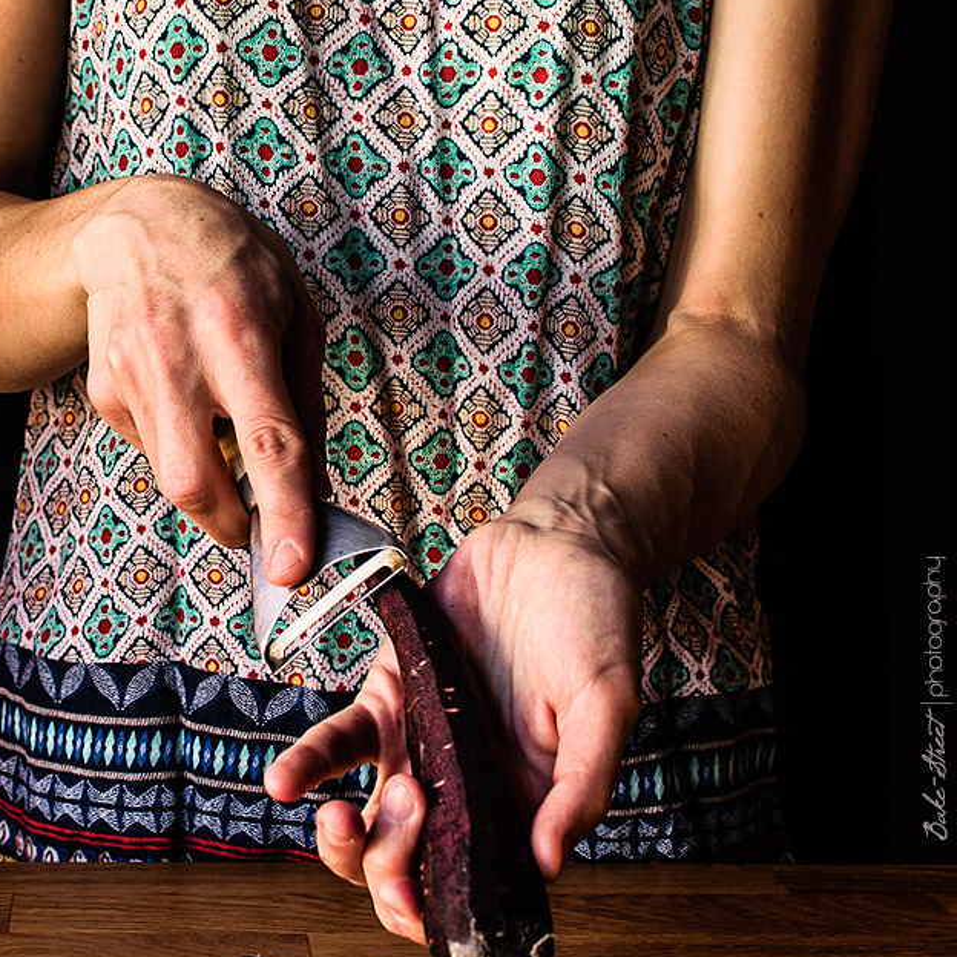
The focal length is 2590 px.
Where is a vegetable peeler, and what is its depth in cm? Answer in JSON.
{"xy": [328, 554], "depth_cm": 103.6}
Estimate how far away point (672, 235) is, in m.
1.350
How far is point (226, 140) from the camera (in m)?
1.273
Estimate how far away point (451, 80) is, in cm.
128.6
